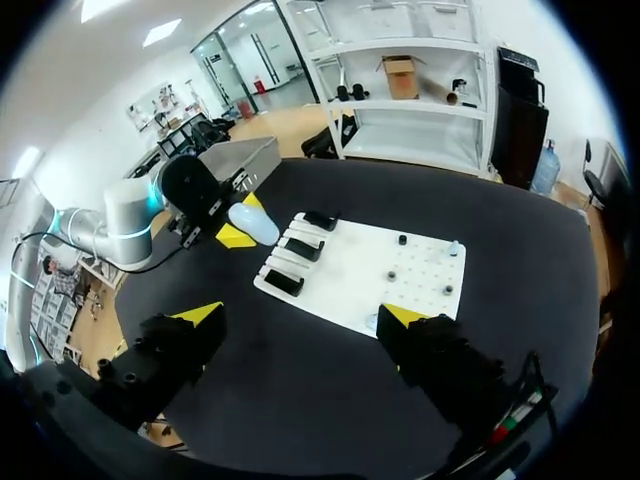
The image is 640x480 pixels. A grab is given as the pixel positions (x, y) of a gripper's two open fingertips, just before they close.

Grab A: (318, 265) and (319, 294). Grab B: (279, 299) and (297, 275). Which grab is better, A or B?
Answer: B

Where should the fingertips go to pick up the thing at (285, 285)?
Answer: [[282, 300], [296, 275]]

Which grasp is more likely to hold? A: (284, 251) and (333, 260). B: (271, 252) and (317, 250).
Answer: A

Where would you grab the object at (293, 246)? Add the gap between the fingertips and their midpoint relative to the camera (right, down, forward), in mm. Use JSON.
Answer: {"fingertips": [[301, 265], [313, 242]], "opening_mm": 42, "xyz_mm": [1, 31, 322]}

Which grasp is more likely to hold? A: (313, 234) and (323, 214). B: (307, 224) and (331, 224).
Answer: A

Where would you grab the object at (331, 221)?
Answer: [[318, 238], [330, 214]]

